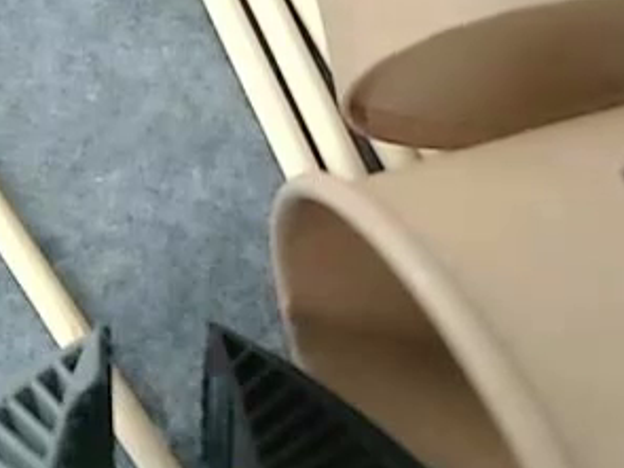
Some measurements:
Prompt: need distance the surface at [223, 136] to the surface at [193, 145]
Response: 0.005 m

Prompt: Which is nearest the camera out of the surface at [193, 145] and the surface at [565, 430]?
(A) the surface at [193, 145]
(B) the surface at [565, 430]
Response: (B) the surface at [565, 430]

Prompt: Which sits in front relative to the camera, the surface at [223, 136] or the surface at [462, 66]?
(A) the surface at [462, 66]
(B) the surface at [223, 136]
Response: (A) the surface at [462, 66]

